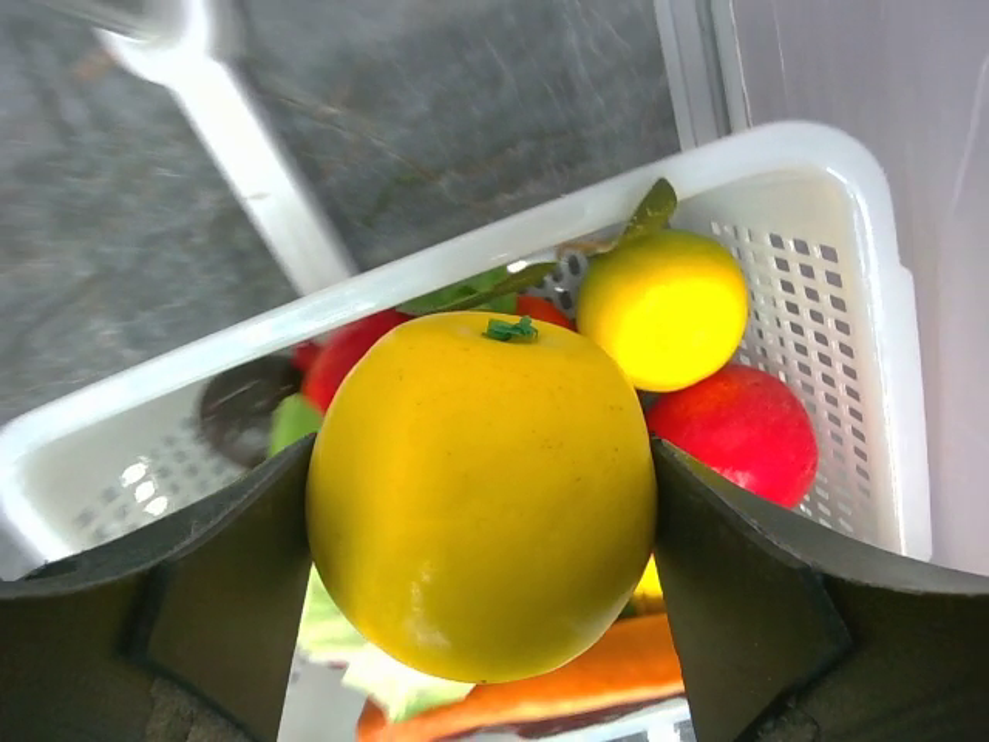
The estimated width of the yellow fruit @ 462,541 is 7.1 cm.
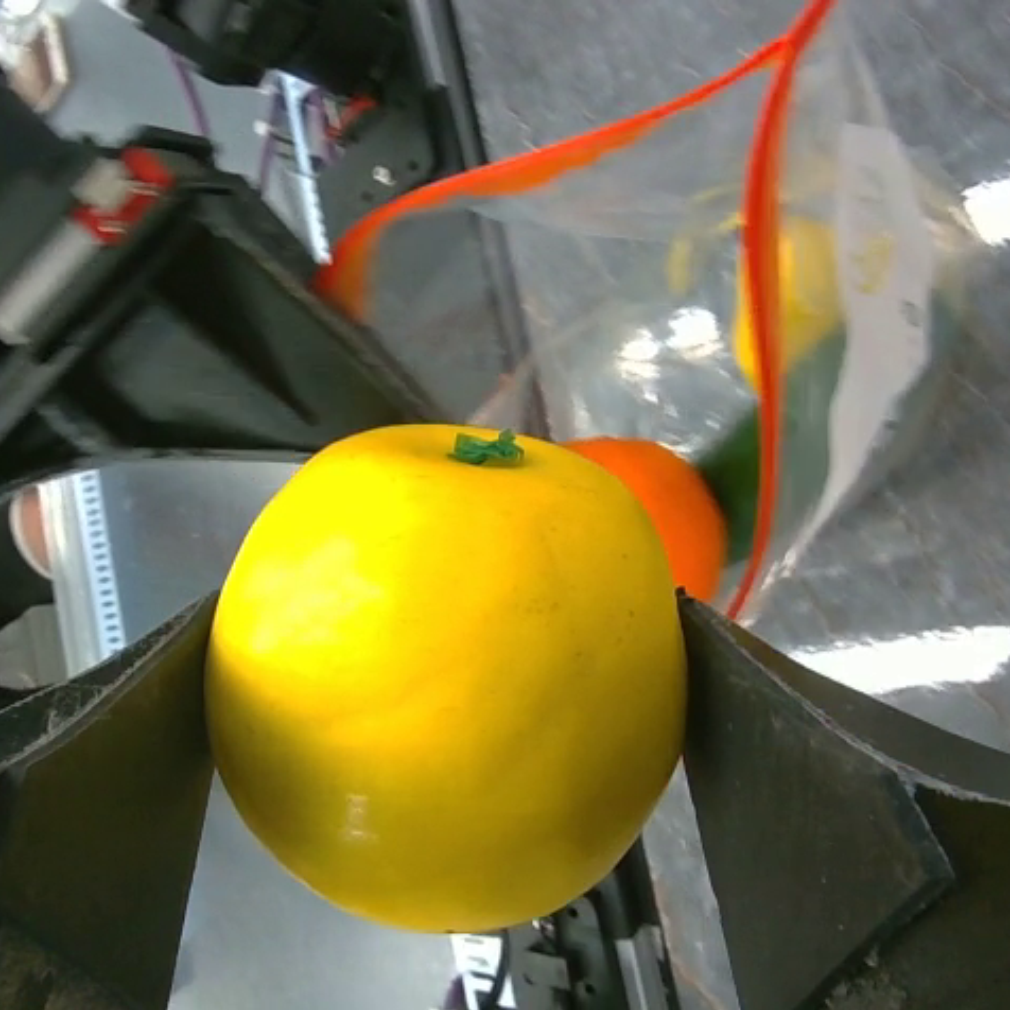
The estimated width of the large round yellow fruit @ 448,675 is 7.1 cm.
